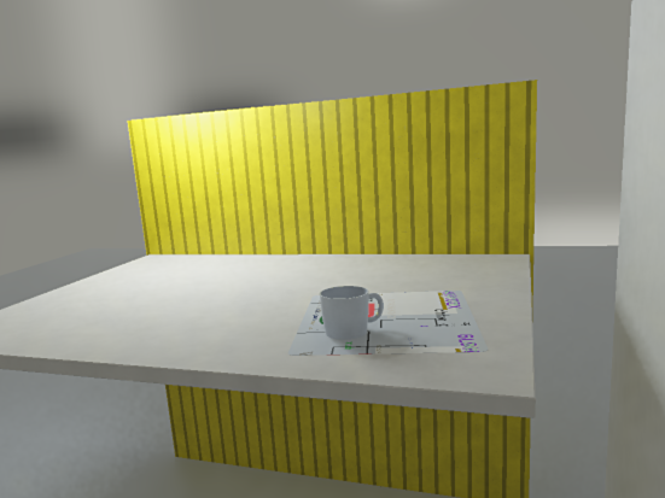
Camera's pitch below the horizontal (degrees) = 11
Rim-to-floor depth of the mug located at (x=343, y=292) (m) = 0.070
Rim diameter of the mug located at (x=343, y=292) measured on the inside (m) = 0.083
